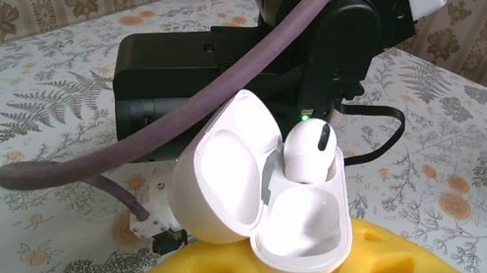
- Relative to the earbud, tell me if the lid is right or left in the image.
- Left.
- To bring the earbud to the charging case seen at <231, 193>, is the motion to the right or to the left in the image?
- Left.
